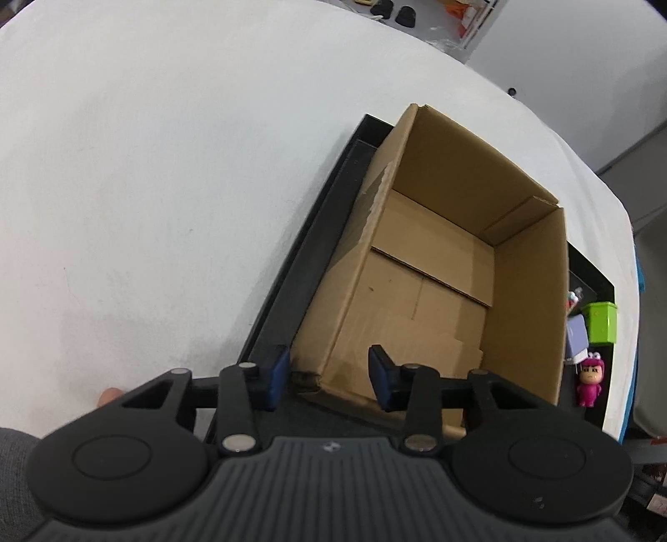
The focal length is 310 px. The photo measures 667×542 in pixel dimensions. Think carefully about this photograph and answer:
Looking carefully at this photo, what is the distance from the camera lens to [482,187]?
0.214m

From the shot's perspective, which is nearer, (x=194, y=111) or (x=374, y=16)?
(x=194, y=111)

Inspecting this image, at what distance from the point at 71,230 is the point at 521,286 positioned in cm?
36.6

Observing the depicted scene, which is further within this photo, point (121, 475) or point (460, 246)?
point (460, 246)

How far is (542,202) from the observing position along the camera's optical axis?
196 millimetres

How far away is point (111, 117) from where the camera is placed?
8.79 inches

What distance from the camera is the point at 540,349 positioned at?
0.170m

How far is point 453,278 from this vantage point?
0.782 feet

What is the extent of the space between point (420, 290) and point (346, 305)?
0.114 meters

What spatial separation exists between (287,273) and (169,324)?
3.53 inches

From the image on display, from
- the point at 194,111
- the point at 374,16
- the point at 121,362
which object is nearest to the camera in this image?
the point at 121,362

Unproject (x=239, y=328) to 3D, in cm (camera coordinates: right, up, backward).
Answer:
(-6.0, -3.2, -20.1)

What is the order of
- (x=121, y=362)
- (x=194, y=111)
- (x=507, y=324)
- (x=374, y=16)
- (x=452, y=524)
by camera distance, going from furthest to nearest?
(x=374, y=16) → (x=194, y=111) → (x=507, y=324) → (x=121, y=362) → (x=452, y=524)

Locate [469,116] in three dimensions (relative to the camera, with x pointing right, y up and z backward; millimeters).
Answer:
(181, 213, -336)

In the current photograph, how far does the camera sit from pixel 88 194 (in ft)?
0.653

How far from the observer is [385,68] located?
326mm

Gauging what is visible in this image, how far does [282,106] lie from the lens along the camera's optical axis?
26.7 centimetres

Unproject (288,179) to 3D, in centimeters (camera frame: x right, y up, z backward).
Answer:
(-3.4, 8.1, -24.3)

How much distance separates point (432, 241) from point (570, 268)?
0.217 metres

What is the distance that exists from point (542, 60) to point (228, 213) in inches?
54.24

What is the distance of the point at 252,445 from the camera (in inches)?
2.30

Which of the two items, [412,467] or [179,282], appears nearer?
[412,467]

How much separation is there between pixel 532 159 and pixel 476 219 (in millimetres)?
223
